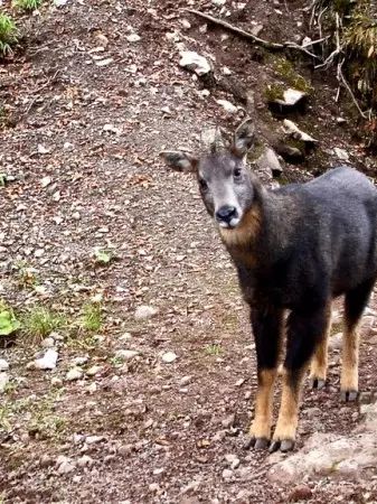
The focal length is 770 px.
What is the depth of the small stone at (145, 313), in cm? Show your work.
Edge pixels: (134, 313), (157, 311)
True size ≈ 20.1 cm
Size in pixels = √((157 − 134)² + (313 − 311)²) = 23 px
Distance from the camera = focal length × true size / size in pixels = 770 × 20.1 / 23 = 672.9 cm
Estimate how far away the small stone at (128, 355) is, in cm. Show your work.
Edge pixels: (115, 353), (137, 355)
True size ≈ 17.9 cm
Size in pixels = √((137 − 115)² + (355 − 353)²) = 22 px
Distance from the camera = focal length × true size / size in pixels = 770 × 17.9 / 22 = 626.5 cm
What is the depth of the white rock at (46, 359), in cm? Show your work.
Edge pixels: (34, 360), (57, 360)
True size ≈ 18.3 cm
Size in pixels = 57 − 34 = 23 px
Distance from the camera = focal length × true size / size in pixels = 770 × 18.3 / 23 = 612.7 cm
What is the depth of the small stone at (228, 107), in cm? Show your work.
Edge pixels: (217, 99), (236, 113)
True size ≈ 27.5 cm
Size in pixels = √((236 − 217)² + (113 − 99)²) = 24 px
Distance from the camera = focal length × true size / size in pixels = 770 × 27.5 / 24 = 882.3 cm
